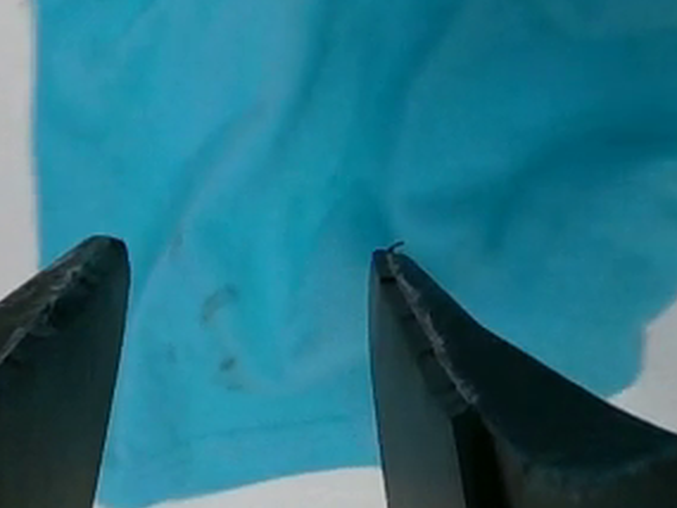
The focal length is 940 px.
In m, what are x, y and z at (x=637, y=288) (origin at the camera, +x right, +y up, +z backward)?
(0.091, -0.010, -0.294)

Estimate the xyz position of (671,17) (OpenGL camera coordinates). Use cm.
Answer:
(9.4, 6.7, -26.5)

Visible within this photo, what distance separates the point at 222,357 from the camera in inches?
12.92

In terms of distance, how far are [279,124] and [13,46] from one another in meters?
0.097

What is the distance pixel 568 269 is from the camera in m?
0.295

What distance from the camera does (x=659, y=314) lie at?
0.296m

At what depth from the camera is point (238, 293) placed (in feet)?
1.030

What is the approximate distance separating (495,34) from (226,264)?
0.114 metres

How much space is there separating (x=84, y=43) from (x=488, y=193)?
141 millimetres

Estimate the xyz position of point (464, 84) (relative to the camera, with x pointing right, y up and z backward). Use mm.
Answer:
(38, 51, -281)

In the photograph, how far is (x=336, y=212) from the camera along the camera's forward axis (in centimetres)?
29.8

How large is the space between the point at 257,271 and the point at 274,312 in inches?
0.61

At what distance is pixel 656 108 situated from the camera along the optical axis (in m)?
0.272

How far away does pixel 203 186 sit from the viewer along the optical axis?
309 mm

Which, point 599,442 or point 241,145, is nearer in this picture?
point 599,442

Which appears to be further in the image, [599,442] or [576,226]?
[576,226]

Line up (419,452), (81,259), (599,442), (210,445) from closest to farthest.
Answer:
1. (599,442)
2. (419,452)
3. (81,259)
4. (210,445)

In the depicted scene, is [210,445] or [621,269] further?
[210,445]

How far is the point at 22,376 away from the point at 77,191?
0.233 metres

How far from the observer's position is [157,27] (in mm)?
296

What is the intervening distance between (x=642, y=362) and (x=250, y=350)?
127 millimetres

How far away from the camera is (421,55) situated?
280 millimetres

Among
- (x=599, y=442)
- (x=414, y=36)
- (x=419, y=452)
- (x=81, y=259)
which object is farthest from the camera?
(x=414, y=36)
